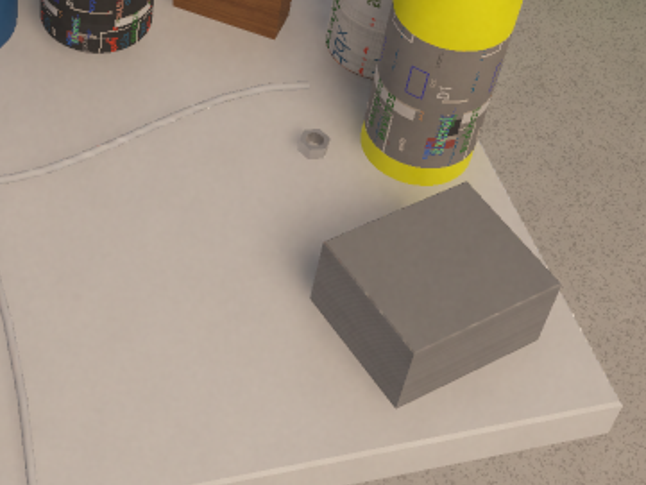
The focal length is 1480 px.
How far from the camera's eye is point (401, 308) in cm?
73.7

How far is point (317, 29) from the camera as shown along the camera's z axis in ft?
3.061

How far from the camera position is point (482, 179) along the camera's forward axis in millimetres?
870

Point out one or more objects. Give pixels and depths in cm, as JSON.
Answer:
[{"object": "bottle", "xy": [444, 43], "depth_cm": 77.6}, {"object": "box", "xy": [432, 292], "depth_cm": 74.6}]

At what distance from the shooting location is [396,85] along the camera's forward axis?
2.668ft

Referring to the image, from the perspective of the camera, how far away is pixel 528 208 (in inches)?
72.13

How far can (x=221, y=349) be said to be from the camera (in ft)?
2.510
